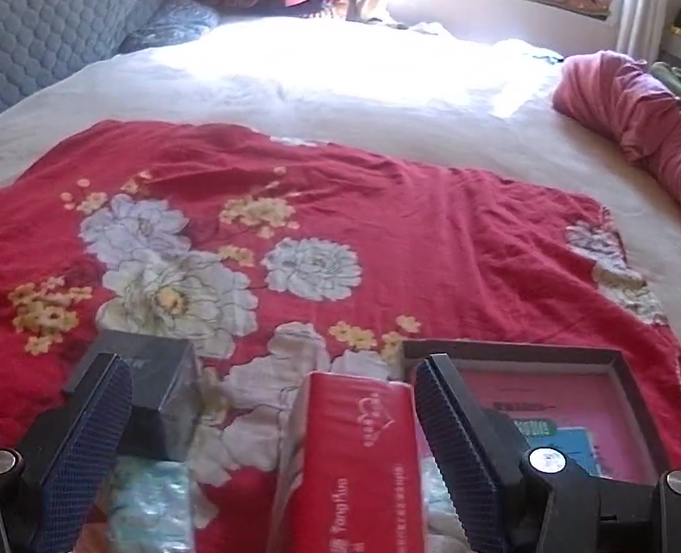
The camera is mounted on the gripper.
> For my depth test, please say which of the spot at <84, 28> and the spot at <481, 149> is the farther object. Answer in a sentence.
It's the spot at <84, 28>.
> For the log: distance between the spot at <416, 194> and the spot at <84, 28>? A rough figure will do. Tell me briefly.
About 1014 millimetres apart.
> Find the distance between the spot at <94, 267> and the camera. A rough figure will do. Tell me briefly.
Looks like 474 millimetres.
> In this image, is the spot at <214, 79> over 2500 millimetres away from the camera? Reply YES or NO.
NO
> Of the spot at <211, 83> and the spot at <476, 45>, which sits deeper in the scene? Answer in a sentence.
The spot at <476, 45> is the more distant one.
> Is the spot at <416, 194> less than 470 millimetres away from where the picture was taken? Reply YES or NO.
NO
